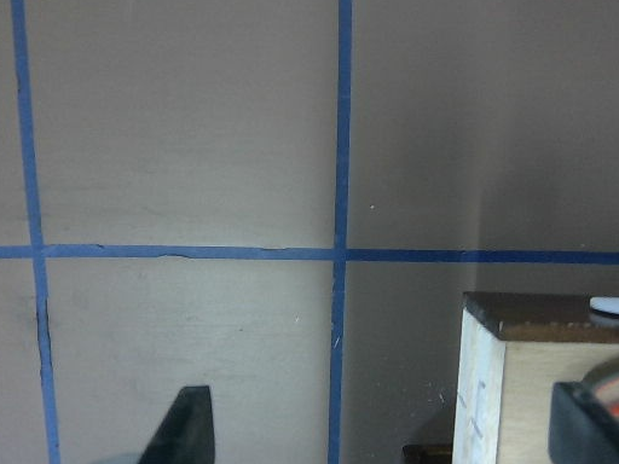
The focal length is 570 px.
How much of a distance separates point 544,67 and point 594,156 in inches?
3.09

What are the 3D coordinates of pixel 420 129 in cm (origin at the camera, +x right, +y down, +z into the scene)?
(8.4, -7.7, 42.8)

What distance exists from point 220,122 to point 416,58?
15.4 centimetres

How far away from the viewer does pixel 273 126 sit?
43.3cm

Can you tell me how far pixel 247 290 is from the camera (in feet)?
1.488

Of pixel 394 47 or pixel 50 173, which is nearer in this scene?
pixel 394 47

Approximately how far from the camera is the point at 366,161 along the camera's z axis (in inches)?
17.06

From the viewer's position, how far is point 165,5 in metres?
0.423

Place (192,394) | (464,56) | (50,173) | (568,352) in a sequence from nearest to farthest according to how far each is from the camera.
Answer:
(192,394), (568,352), (464,56), (50,173)

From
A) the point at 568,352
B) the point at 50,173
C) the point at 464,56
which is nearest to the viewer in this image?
the point at 568,352

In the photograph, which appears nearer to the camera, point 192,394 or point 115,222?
point 192,394

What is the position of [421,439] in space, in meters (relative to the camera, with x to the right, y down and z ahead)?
(0.094, 0.175, 0.466)

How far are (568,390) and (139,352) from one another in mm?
396

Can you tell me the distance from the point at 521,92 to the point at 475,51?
0.046 metres

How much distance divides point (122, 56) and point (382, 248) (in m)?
0.242

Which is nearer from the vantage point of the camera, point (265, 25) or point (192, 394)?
point (192, 394)

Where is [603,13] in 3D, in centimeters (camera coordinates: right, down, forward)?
(21.6, -16.1, 40.8)

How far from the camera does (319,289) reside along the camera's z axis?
0.451 metres

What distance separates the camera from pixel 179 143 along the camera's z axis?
438 millimetres

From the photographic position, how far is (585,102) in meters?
0.419

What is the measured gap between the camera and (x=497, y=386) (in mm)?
281

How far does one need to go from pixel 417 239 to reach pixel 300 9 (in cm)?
19.3

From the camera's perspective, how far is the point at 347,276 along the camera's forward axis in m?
0.448
